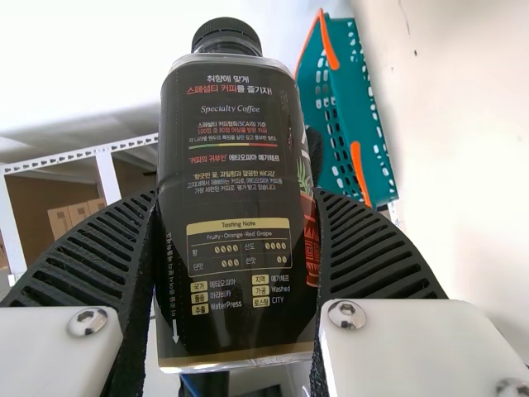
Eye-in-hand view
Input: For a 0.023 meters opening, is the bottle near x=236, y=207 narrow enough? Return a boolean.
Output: False
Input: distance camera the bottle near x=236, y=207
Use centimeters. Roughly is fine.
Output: 10
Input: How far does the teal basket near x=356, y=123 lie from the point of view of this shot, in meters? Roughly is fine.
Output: 0.53
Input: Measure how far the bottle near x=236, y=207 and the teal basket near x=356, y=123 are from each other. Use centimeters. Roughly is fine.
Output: 48
